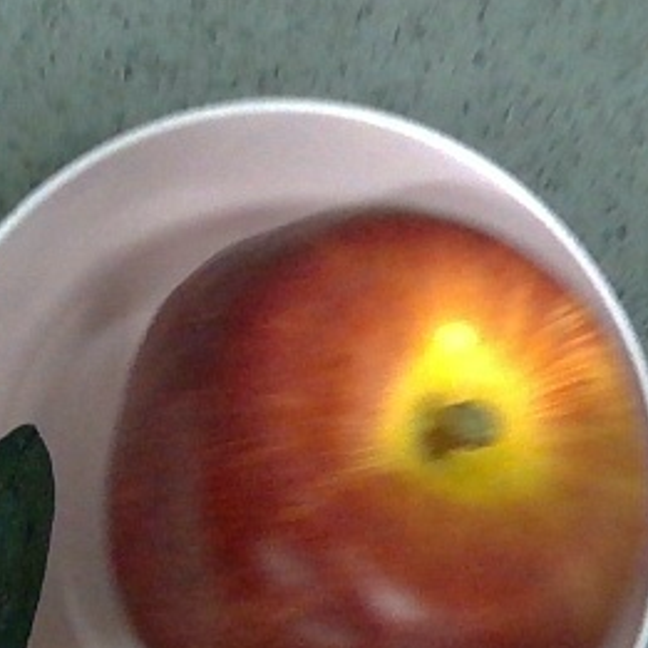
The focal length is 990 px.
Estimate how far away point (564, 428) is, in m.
0.129
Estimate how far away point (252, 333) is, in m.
0.123
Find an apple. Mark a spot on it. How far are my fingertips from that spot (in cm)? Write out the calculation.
Where the fingertips would meet: pixel (463, 463), depth ≈ 10.2 cm
Apple: pixel (383, 492), depth ≈ 11.6 cm
Forward = object depth - fingertip depth = 11.6 - 10.2 = 1.4 cm
Right of the fingertips ≈ -0.8 cm
Down from the fingertips ≈ 0.6 cm
Total distance = sqrt(forward^2 + right^2 + down^2) = sqrt(1.4^2 + (-0.8)^2 + 0.6^2) = 1.7 cm
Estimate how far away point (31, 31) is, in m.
0.196
